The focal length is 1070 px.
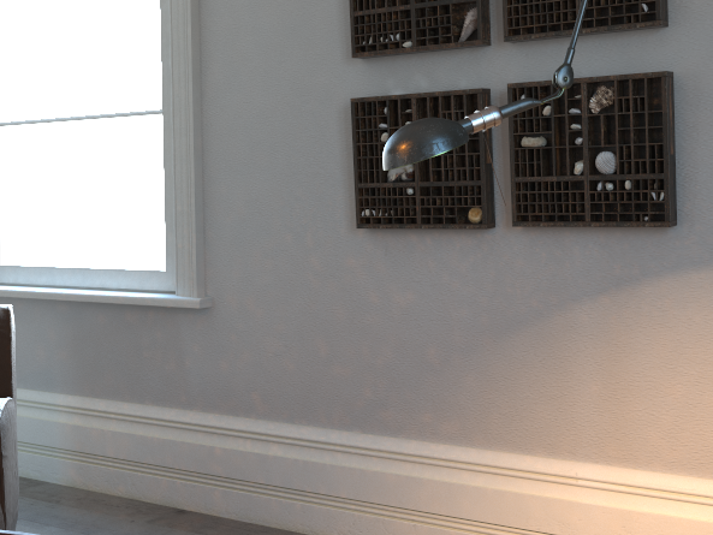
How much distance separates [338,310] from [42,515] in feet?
4.44

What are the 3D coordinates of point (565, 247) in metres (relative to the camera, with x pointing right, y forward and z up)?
(0.60, 3.06, 0.06)

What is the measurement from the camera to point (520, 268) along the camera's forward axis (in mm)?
3145

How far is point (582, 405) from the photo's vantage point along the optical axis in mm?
3063

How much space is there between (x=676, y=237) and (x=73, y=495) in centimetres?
251

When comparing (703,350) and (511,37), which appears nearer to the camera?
(703,350)

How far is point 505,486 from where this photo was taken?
126 inches

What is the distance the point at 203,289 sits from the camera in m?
3.86

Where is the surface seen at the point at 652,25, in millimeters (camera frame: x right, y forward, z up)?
(790, 2813, 646)

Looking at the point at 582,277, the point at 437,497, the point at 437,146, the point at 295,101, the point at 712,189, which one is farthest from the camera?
the point at 295,101

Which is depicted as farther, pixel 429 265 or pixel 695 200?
pixel 429 265

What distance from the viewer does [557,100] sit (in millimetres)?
2992

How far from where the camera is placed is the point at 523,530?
10.3 ft

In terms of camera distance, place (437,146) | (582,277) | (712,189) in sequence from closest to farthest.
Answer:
(437,146) → (712,189) → (582,277)

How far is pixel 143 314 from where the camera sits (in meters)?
4.05

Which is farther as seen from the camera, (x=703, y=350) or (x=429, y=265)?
(x=429, y=265)

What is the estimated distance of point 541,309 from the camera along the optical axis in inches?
123

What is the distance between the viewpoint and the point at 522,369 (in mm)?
3163

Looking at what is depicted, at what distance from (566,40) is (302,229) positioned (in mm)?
1105

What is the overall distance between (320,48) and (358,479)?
141cm

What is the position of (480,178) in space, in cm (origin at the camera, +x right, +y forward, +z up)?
(37, 316, 27)

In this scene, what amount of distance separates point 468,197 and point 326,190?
0.57 meters

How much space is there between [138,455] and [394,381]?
1175 mm
